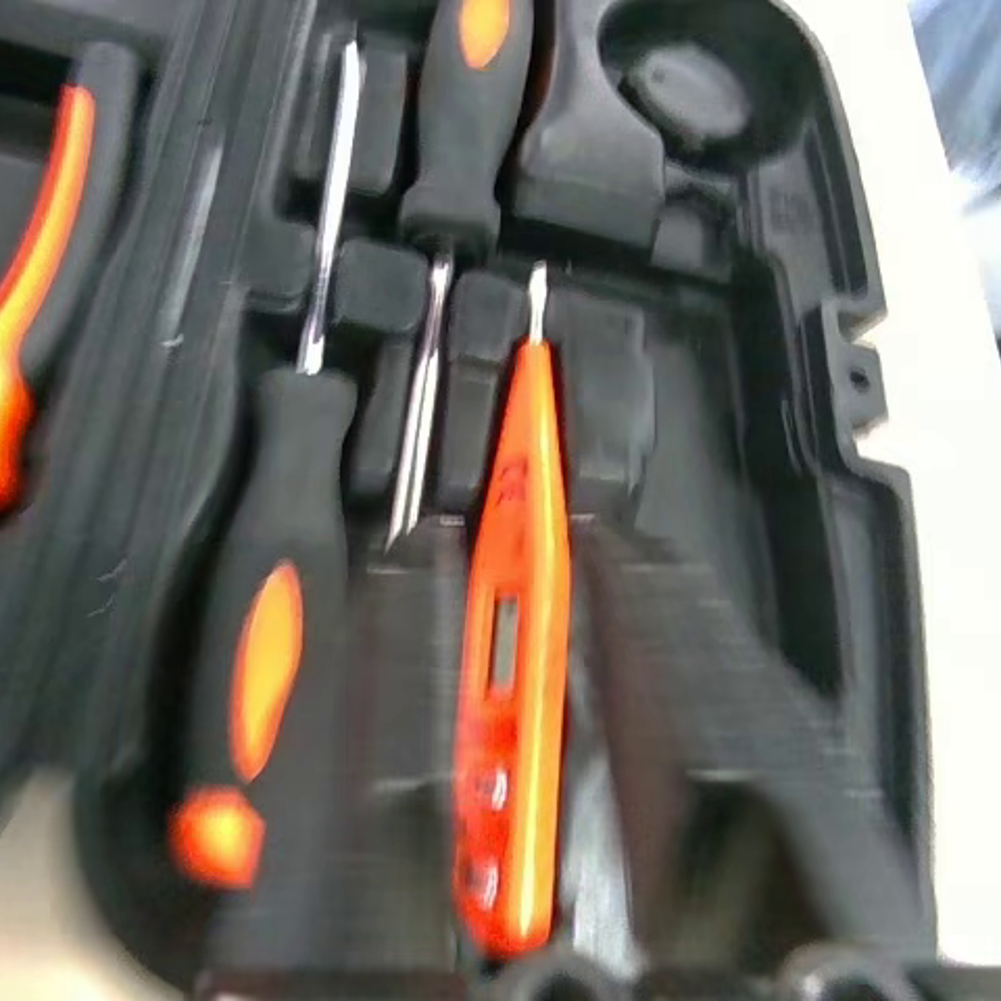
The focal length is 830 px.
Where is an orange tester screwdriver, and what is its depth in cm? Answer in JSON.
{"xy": [518, 616], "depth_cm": 13.6}
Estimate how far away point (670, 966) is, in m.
0.061
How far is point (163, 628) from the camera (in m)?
0.123
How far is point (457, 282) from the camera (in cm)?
16.1
